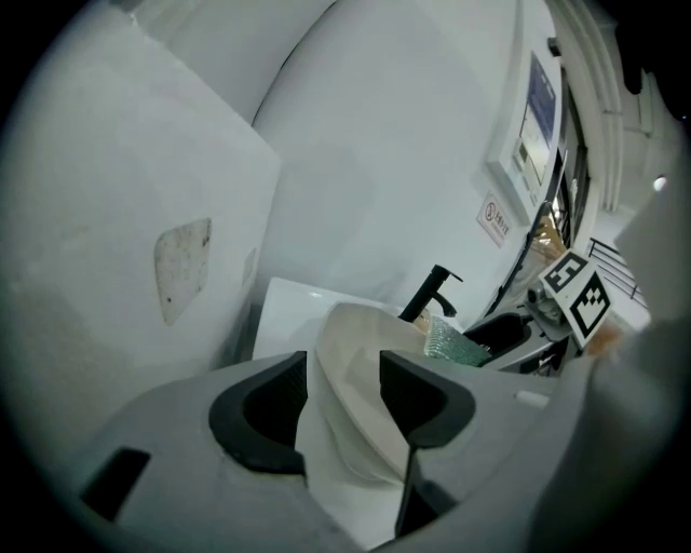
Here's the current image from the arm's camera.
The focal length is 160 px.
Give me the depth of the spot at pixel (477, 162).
The camera is 34.8 cm from the spot at pixel (477, 162).

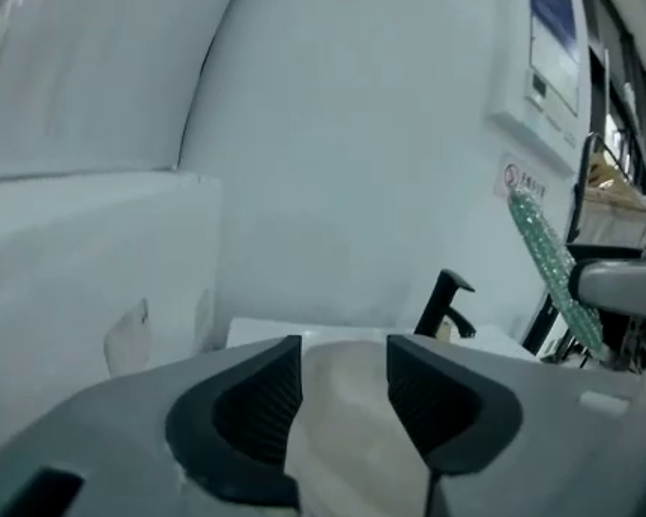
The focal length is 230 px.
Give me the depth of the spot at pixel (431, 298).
The camera is 38.7 cm from the spot at pixel (431, 298).

